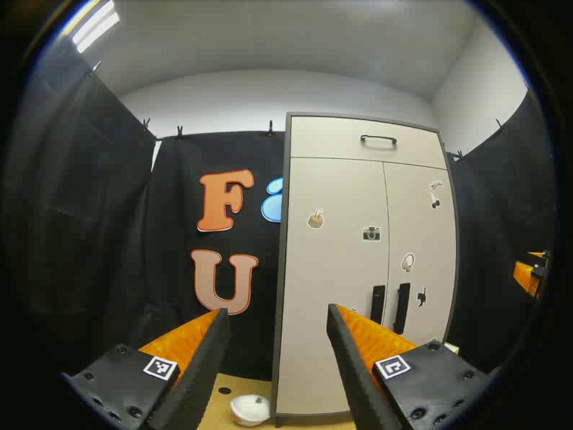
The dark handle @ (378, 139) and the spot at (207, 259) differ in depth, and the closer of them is the dark handle @ (378, 139).
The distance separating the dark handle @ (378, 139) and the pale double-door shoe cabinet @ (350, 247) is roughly 33.2 cm.
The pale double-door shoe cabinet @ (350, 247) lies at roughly 48.4 cm from the camera.
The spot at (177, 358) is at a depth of 7.7 cm.
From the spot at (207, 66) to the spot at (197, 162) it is 182.2 cm.
